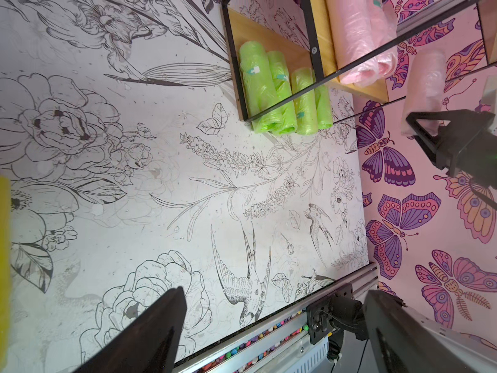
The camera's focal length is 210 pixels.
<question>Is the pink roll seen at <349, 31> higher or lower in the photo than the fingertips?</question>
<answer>higher</answer>
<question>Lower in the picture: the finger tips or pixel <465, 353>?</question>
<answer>pixel <465, 353></answer>
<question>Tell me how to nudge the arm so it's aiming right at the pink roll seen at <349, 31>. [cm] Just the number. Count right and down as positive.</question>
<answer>9.8, -13.1</answer>
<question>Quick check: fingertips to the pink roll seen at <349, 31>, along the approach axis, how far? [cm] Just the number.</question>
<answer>27.4</answer>
